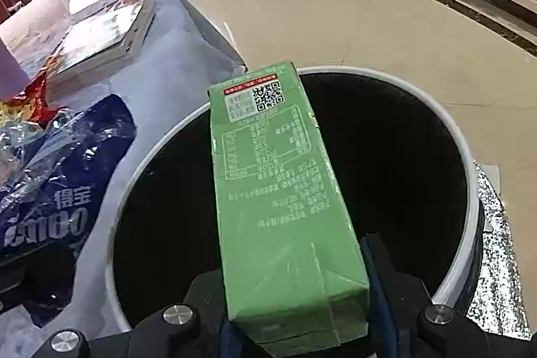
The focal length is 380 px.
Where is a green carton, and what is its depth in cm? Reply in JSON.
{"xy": [294, 268], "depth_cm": 9.2}
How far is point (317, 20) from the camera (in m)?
1.378
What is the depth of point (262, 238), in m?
0.099
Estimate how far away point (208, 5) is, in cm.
177.6
